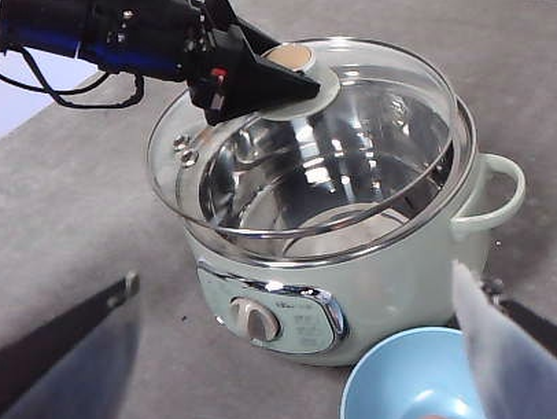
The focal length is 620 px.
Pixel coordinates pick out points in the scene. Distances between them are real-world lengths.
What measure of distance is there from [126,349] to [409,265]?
1.016 feet

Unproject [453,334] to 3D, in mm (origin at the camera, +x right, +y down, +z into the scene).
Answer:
(119, 85, 422)

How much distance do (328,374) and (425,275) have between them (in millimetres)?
126

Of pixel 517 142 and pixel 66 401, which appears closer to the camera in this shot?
pixel 66 401

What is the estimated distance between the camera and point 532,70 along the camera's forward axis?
68.9 centimetres

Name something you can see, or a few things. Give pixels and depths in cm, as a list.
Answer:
- plate (384,405): 43.4 cm

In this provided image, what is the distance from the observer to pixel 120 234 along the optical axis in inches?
26.63

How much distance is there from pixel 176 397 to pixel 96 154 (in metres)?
0.393

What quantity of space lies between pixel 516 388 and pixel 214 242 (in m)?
0.346

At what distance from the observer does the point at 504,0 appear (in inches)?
32.11

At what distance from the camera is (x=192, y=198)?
481 mm

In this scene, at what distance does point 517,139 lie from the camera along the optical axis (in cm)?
61.9

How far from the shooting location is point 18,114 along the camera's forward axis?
60.13 inches

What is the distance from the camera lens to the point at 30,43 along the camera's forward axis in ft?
1.226

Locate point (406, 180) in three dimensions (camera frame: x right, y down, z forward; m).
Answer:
(0.110, -0.025, 0.526)

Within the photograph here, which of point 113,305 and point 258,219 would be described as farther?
point 258,219

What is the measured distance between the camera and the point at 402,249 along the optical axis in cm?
39.7
